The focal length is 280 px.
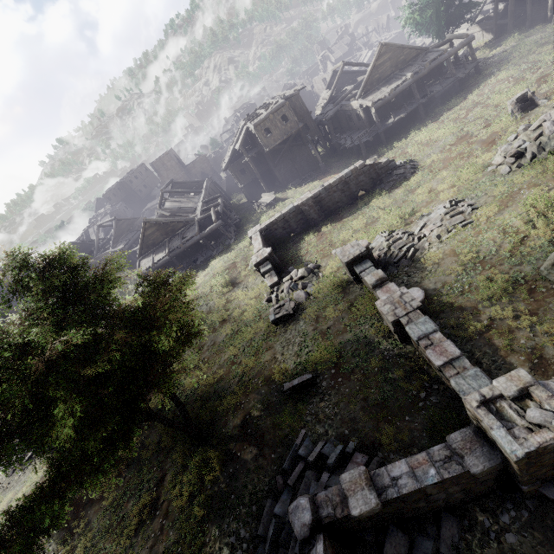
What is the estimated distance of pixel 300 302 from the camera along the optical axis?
16.2 metres

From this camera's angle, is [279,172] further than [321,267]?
Yes

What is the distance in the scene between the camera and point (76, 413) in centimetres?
604

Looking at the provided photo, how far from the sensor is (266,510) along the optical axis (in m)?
8.45

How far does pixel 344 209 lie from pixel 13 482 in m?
29.4

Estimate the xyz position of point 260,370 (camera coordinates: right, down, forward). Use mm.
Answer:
(-823, 4577, 13500)

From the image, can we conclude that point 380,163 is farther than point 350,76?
No

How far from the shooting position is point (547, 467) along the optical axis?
5137 mm

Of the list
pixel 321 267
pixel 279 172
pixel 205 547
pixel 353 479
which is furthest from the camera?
pixel 279 172

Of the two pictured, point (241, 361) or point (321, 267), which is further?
point (321, 267)

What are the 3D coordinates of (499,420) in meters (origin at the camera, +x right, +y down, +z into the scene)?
(4.27, 2.76, 5.33)

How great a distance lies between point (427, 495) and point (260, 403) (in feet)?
23.0

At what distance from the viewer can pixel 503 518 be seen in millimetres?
6121

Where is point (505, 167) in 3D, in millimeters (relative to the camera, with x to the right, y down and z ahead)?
(11772, -5630, 14242)

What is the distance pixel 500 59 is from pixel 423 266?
29.3 meters

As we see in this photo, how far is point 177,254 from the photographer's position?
3042 cm

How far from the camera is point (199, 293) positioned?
76.3ft

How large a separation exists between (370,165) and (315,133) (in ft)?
53.7

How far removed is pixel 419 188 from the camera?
1873 centimetres

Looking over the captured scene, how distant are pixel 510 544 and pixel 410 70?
35.7m

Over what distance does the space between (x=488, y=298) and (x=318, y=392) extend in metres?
7.21

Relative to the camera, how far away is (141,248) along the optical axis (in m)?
32.1

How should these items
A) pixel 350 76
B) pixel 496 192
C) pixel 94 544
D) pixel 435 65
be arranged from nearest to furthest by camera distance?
1. pixel 94 544
2. pixel 496 192
3. pixel 435 65
4. pixel 350 76
